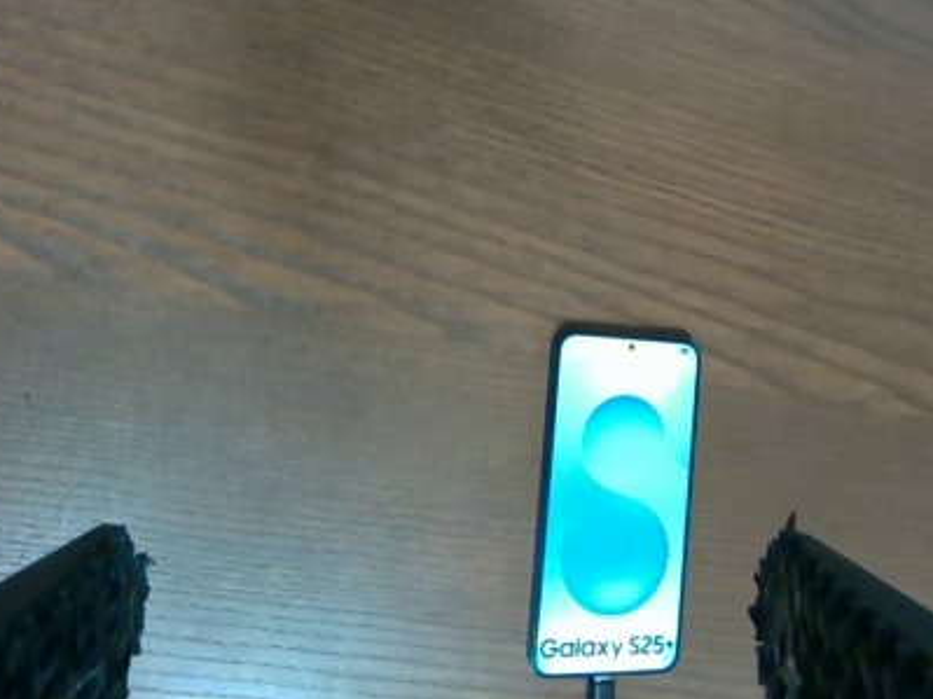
What is the longest dimension of the phone at x=625, y=370?
Answer: ~0.158m
